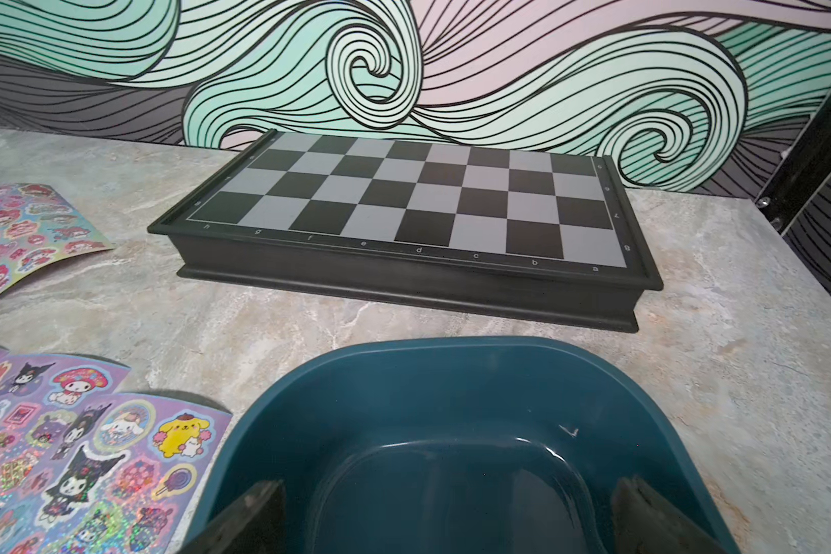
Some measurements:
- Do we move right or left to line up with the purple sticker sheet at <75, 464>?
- left
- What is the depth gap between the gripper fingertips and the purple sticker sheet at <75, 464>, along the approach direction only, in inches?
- 2.2 in
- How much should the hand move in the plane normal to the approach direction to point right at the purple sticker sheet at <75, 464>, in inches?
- 7.4 in to the left and 2.3 in down
